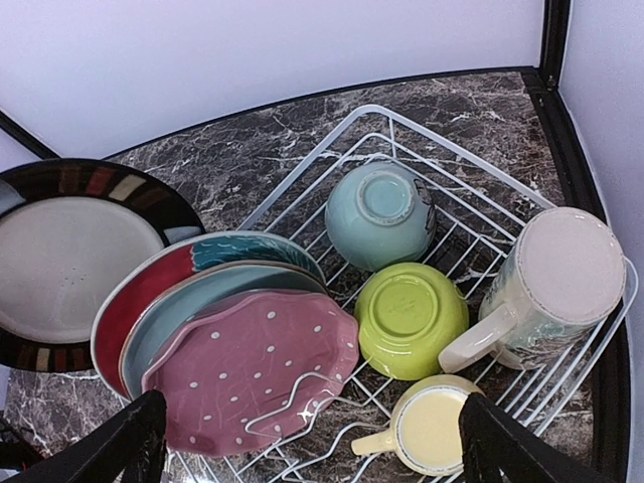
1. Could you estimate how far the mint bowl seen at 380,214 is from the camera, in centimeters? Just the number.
30.4
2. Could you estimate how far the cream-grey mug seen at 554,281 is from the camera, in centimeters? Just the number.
15.9
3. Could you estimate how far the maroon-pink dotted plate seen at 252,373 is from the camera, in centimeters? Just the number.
25.8
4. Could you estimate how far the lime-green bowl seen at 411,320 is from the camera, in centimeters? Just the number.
27.2
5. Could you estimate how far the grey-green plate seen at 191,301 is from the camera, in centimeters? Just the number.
21.5
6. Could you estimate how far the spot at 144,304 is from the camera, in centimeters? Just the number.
20.9
